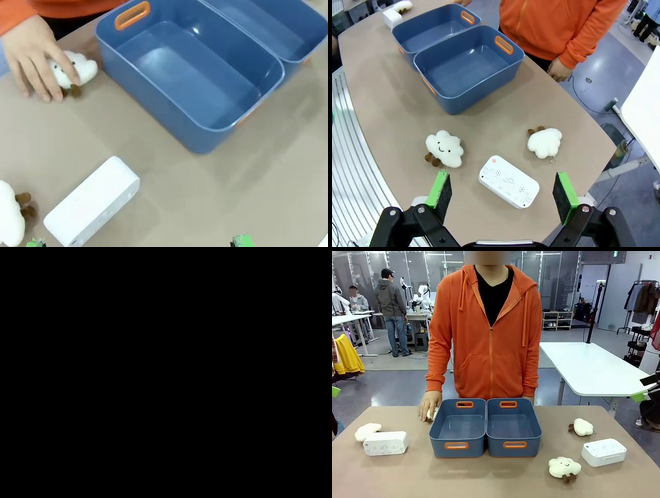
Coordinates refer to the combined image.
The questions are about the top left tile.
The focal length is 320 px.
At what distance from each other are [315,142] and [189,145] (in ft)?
0.807

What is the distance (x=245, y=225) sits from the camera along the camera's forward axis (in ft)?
1.534

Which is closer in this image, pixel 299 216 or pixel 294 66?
pixel 299 216

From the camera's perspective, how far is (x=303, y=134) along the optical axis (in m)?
0.560

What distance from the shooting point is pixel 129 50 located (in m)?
0.599

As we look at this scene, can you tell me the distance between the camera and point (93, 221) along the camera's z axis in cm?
38.8

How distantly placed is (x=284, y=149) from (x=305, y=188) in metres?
0.076

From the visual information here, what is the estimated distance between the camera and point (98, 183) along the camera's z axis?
40.5 centimetres

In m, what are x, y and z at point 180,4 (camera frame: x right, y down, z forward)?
(0.035, -0.232, 0.602)

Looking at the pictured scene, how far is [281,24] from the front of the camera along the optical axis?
0.686 metres

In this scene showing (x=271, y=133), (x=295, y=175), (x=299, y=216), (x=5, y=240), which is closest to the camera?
(x=5, y=240)

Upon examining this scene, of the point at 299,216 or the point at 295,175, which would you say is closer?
the point at 299,216

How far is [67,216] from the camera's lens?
1.249ft

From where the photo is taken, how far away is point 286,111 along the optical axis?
1.904ft

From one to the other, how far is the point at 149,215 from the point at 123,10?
35.0 centimetres

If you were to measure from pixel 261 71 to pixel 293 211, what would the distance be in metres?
0.246

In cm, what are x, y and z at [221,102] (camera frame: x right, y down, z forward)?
(10.0, -3.8, 56.4)

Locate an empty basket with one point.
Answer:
(149, 93)
